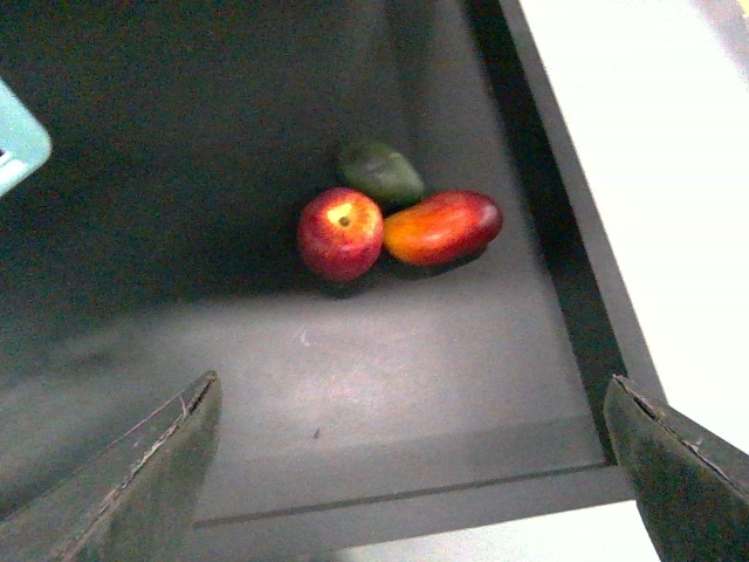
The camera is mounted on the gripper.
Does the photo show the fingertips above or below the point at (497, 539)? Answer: above
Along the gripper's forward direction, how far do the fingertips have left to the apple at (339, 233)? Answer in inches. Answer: about 11.4 inches
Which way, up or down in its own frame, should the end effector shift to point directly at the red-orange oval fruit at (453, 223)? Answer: down
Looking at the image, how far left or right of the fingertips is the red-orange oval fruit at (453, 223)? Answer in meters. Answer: 0.063 meters right
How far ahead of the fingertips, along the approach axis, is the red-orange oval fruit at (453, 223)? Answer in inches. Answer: about 12.7 inches
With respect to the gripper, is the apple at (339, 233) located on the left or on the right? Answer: left
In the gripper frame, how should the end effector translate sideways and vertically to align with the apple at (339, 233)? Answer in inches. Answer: 1.5 inches left and 3.5 inches down
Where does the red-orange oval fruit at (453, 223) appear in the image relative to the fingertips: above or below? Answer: above
